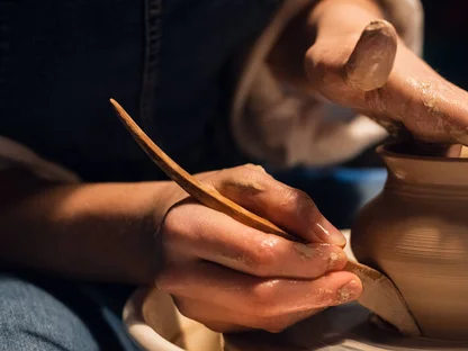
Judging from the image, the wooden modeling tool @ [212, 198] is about 19 centimetres long.
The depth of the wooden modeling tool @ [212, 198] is 56 centimetres.
